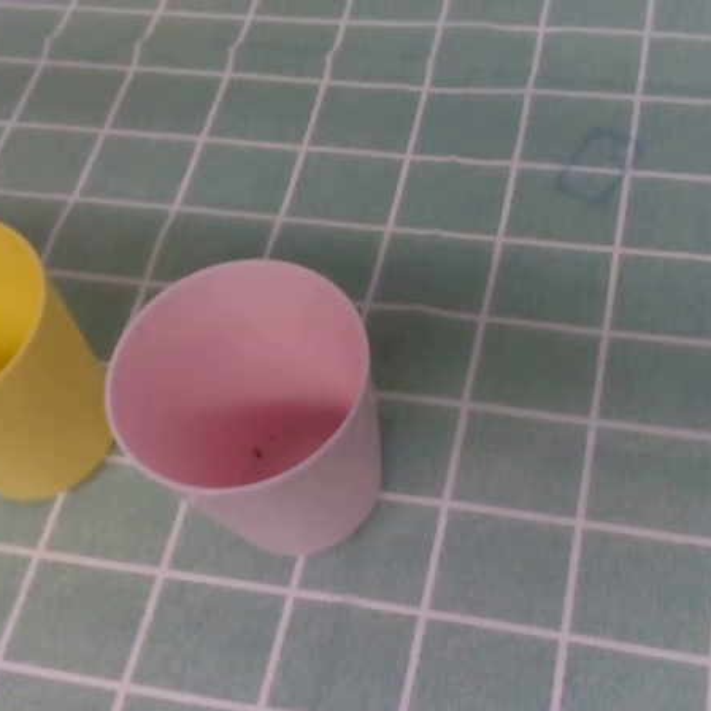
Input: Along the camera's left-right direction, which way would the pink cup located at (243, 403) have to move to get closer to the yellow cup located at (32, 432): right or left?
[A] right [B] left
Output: B
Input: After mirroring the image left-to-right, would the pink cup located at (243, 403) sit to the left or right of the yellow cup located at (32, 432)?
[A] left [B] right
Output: A
